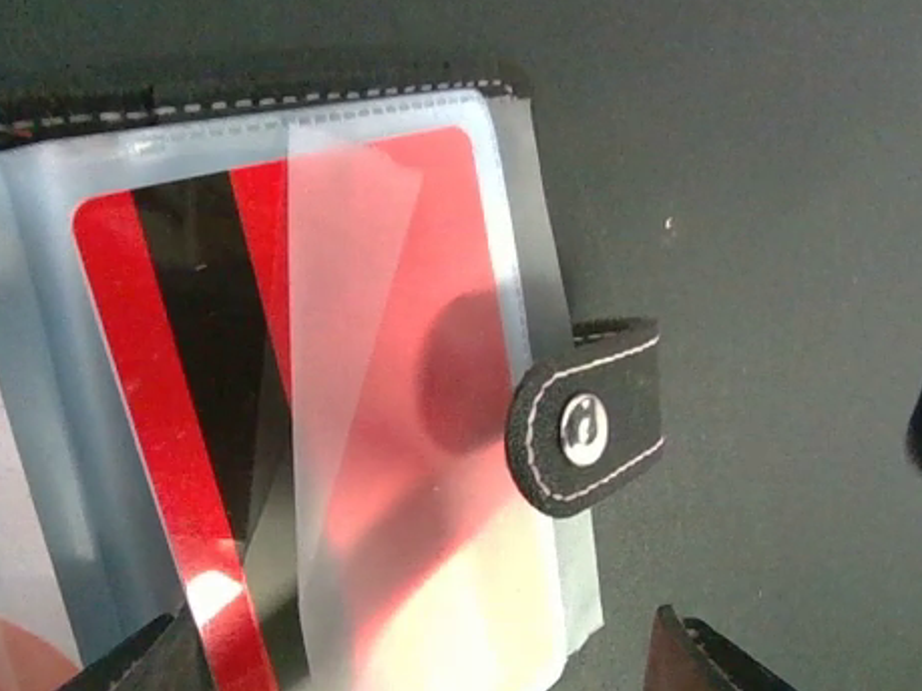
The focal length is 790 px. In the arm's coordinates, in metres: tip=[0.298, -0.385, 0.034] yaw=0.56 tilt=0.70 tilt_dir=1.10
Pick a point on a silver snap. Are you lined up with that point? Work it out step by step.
Silver snap: pixel (585, 428)
Spot straight below the gripper: (377, 622)
Gap right in the image ≈ 0.025 m
Gap up in the image ≈ 0.026 m
Image right, in the arm's axes = (cos(yaw), sin(yaw)) = (cos(0.56), sin(0.56)) = (0.847, 0.531)
Image up, in the arm's axes = (-sin(yaw), cos(yaw)) = (-0.531, 0.847)
Move = gap right * image right + gap up * image up = 0.025 * (0.847, 0.531) + 0.026 * (-0.531, 0.847) = (0.007, 0.035) m
Target = tip + move = (0.298, -0.385) + (0.007, 0.035) = (0.305, -0.350) m
Length of the move = sqrt(0.007^2 + 0.035^2) = 0.036 m
Lined up (within 0.02 m)? 0.036 >= 0.02, so no
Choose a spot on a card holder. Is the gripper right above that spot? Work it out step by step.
Card holder: pixel (43, 175)
Spot straight below the gripper: (377, 622)
Gap right in the image ≈ -0.039 m
Gap up in the image ≈ 0.055 m
Image right, in the arm's axes = (cos(yaw), sin(yaw)) = (cos(0.56), sin(0.56)) = (0.847, 0.531)
Image up, in the arm's axes = (-sin(yaw), cos(yaw)) = (-0.531, 0.847)
Move = gap right * image right + gap up * image up = -0.039 * (0.847, 0.531) + 0.055 * (-0.531, 0.847) = (-0.062, 0.026) m
Target = tip + move = (0.298, -0.385) + (-0.062, 0.026) = (0.236, -0.359) m
Length of the move = sqrt((-0.062)^2 + 0.026^2) = 0.067 m
Lined up (within 0.02 m)? 0.067 >= 0.02, so no
